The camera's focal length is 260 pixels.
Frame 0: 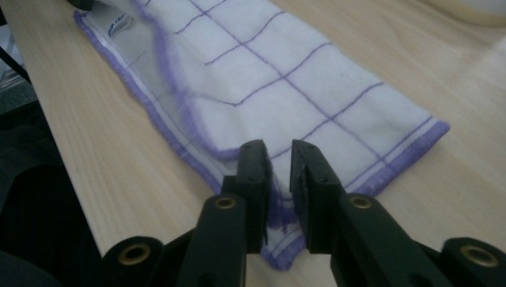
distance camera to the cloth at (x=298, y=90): 7 inches
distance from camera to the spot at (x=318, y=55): 7 inches
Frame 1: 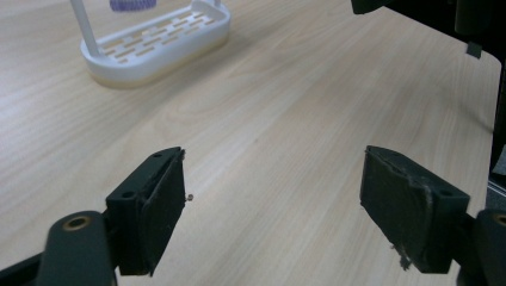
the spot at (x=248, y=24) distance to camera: 13 inches
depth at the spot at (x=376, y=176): 3 inches
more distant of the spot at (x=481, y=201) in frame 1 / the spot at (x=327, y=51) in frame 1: the spot at (x=327, y=51) in frame 1
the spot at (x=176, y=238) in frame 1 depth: 6 inches
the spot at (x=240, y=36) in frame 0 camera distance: 8 inches
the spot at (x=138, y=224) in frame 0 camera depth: 5 inches
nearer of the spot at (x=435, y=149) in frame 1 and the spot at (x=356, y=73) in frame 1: the spot at (x=435, y=149) in frame 1
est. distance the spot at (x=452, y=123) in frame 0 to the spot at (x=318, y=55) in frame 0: 4 inches
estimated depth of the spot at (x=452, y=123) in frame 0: 6 inches
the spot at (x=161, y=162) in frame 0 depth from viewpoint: 6 inches
